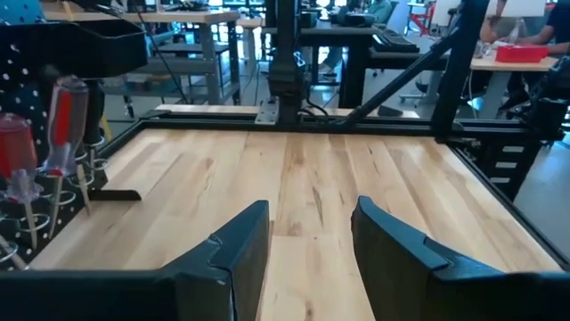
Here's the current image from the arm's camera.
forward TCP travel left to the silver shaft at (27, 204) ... 6.1 inches
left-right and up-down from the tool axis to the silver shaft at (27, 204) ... left by 10.6 inches, down by 3.2 inches
